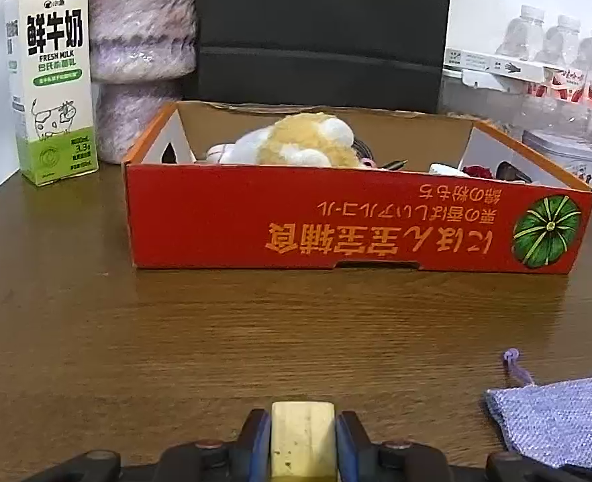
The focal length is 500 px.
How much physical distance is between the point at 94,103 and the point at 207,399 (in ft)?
1.38

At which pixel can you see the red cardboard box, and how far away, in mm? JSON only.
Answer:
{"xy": [354, 224], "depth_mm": 309}

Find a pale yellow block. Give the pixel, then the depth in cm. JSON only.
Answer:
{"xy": [303, 446], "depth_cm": 13.0}

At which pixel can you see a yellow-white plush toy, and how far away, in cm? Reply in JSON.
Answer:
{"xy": [300, 143], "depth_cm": 29.5}

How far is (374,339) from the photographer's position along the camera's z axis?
26.0 cm

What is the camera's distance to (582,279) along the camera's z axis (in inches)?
13.56

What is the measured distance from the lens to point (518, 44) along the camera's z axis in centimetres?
58.0

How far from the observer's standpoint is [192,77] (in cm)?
50.4

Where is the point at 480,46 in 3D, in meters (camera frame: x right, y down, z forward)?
(0.240, -0.264, 0.598)

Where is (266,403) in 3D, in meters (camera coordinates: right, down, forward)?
(-0.013, 0.071, 0.212)

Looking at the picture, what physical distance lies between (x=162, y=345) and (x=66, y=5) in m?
0.36

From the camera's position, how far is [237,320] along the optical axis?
0.881 feet

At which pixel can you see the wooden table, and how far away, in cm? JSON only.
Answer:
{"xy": [38, 335], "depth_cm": 24.4}

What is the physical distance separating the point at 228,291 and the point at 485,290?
0.550ft

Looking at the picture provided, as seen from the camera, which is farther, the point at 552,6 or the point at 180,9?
the point at 552,6

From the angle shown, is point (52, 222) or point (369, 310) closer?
point (369, 310)

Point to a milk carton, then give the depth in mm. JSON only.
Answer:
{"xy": [52, 72], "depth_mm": 421}

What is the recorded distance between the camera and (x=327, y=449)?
0.425 feet

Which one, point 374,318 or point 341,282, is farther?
point 341,282

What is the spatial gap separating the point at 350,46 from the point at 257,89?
10.3 centimetres

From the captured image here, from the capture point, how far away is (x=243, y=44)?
0.48 metres

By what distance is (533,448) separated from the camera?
0.18 meters
